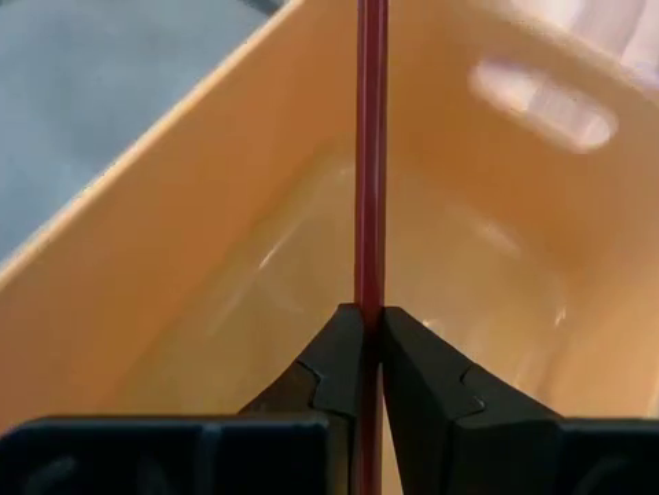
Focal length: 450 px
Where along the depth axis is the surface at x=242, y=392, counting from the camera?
14.9 centimeters
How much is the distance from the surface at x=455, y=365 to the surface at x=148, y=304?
9.4 centimeters
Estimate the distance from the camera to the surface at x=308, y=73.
14.2 centimeters
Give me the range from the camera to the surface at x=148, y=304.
13.1 centimeters
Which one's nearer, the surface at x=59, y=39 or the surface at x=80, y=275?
the surface at x=80, y=275
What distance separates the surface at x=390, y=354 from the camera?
8.7 centimeters
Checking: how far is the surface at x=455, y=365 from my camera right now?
7.2 centimeters
